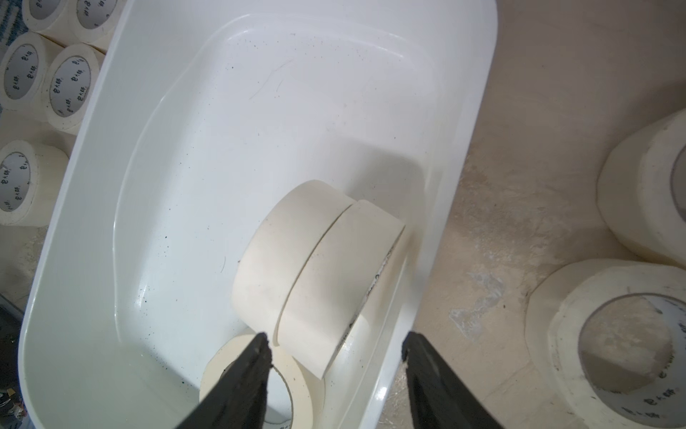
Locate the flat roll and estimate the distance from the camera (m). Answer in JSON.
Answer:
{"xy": [303, 392], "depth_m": 0.210}

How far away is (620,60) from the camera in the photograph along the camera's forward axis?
20.5 cm

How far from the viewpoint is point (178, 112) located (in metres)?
0.295

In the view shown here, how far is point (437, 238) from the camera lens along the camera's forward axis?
145mm

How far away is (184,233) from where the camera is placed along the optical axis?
30.2cm

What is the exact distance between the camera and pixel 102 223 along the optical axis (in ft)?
0.854

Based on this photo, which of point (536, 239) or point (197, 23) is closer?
point (536, 239)

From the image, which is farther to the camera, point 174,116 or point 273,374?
point 174,116

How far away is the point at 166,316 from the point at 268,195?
0.196 metres

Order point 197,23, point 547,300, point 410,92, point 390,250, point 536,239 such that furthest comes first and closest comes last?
1. point 197,23
2. point 410,92
3. point 536,239
4. point 547,300
5. point 390,250

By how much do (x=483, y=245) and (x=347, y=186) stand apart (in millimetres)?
139

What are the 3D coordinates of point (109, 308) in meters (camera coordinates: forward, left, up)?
(0.289, 0.276, -0.107)

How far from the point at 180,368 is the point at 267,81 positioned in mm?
339

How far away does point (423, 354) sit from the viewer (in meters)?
0.080

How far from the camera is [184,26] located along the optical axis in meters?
0.270

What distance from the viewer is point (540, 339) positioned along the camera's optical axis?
184mm

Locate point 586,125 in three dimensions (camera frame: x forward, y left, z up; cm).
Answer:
(20.8, -21.5, 7.0)

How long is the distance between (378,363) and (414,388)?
0.076 meters
